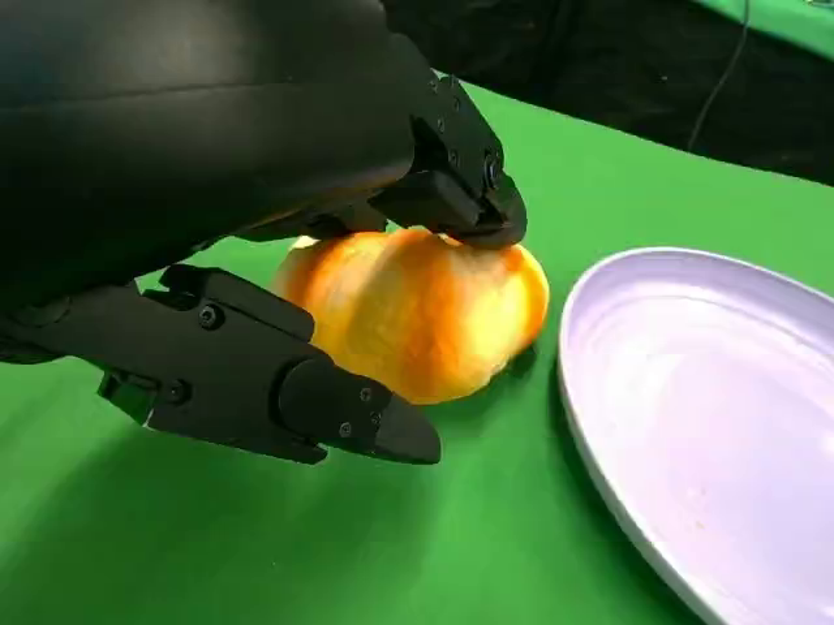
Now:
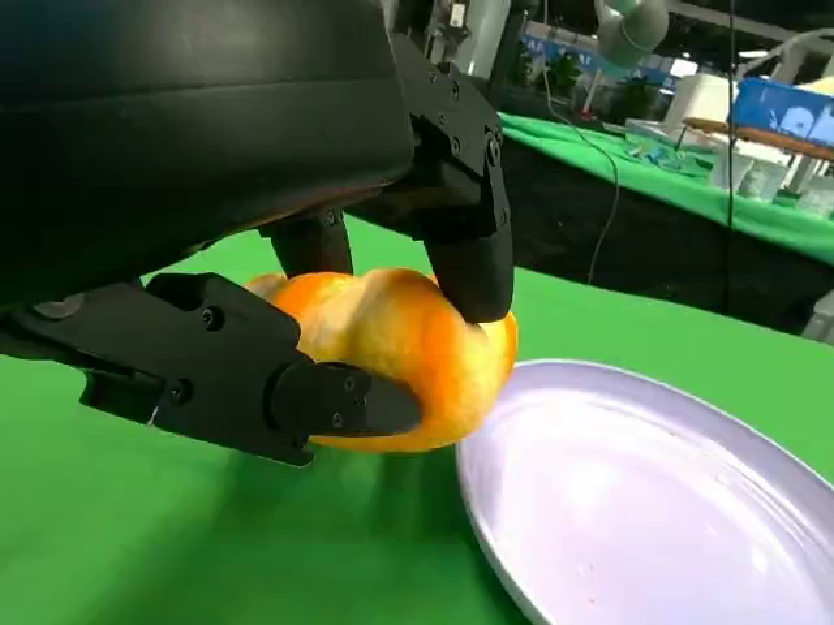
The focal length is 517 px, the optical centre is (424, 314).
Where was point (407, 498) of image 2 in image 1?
[498, 403]
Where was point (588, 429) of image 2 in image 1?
[699, 330]
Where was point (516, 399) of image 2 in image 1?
[619, 293]
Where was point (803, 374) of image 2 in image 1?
out of view
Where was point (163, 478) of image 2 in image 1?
hidden
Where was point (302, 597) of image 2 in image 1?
[392, 508]
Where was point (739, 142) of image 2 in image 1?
out of view
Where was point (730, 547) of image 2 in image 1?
out of view
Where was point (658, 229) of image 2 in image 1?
[787, 84]
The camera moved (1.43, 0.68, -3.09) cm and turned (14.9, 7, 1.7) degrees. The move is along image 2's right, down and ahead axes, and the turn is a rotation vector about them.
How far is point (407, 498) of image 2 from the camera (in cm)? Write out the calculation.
Match in image 1: (498, 403)
Lens distortion: small
With the camera's turn undone = (498, 403) rotated by (-14.9, -7, -1.7) degrees = (442, 548)
Disparity in y = 548 - 498 = 50 px
Pixels from centre = 548 - 314 = 234 px
Depth = (focal length × move down - pixels from centre × move ahead) / disparity = (517 × 0.68 - 234 × (-3.09)) / 50 = (351.56 - (-723.06)) / 50 = 1074.62 / 50 = 21.5 cm
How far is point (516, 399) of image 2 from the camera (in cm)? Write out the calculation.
Match in image 1: (619, 293)
Lens distortion: small
With the camera's turn undone = (619, 293) rotated by (-14.9, -7, -1.7) degrees = (554, 423)
Disparity in x = 554 - 516 = 38 px
Pixels from centre = 554 - 424 = 130 px
Depth = (focal length × move right - pixels from centre × move ahead) / disparity = (517 × 1.43 - 130 × (-3.09)) / 38 = (739.31 - (-401.7)) / 38 = 1141.01 / 38 = 30.0 cm
